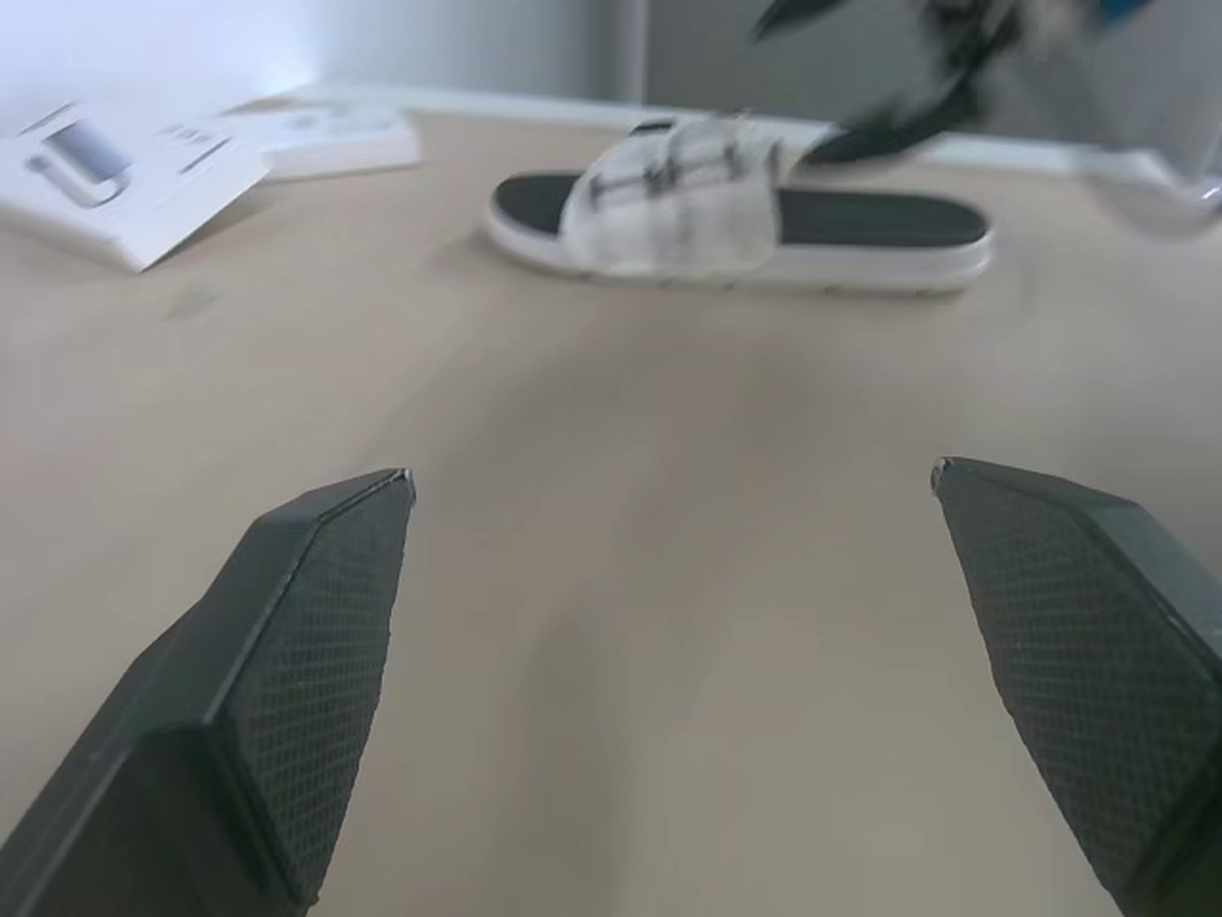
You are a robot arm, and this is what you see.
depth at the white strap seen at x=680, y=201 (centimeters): 36.4
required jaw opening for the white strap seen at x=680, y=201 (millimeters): 73
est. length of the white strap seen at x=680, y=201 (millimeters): 102
